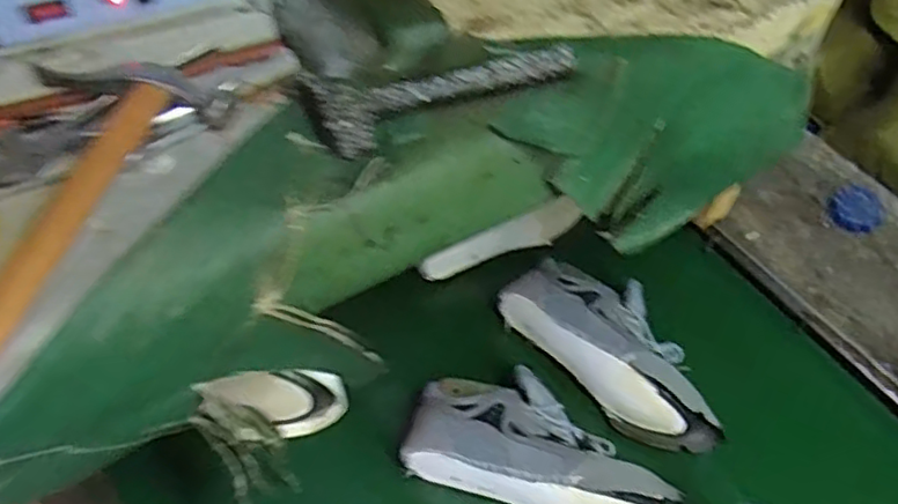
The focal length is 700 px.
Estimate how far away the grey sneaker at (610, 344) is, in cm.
80.9
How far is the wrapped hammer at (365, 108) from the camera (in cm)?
51.9
